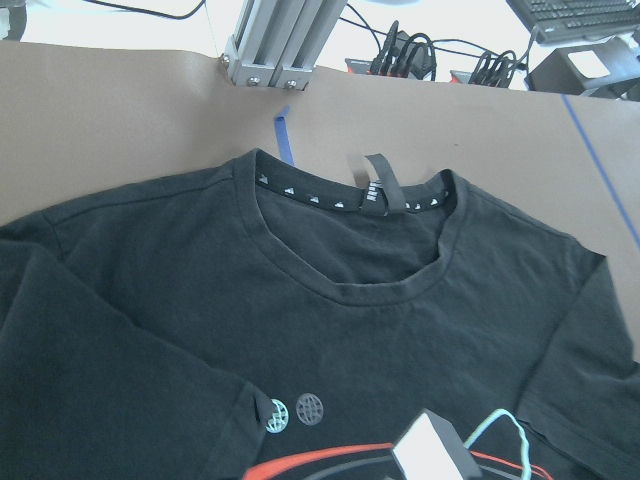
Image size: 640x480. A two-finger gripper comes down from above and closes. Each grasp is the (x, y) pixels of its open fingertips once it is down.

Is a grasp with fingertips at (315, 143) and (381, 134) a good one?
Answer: No

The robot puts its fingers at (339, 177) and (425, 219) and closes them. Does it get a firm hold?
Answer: Yes

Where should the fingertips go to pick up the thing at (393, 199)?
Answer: [[353, 158], [401, 223]]

